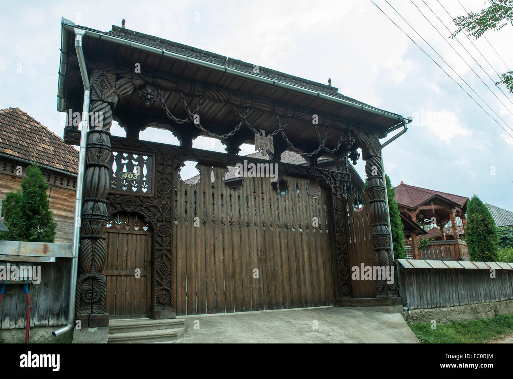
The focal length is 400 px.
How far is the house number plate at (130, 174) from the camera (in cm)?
736.7
